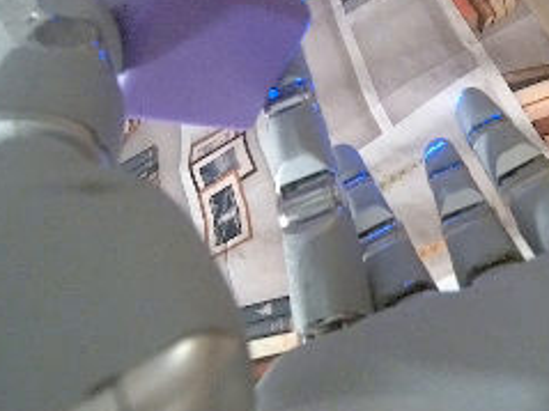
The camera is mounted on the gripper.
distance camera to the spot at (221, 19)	12.3 centimeters
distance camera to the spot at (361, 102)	68.0 centimeters
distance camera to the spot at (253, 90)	14.2 centimeters
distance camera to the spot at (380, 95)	66.7 centimeters
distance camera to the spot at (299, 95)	14.3 centimeters
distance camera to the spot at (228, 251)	72.1 centimeters
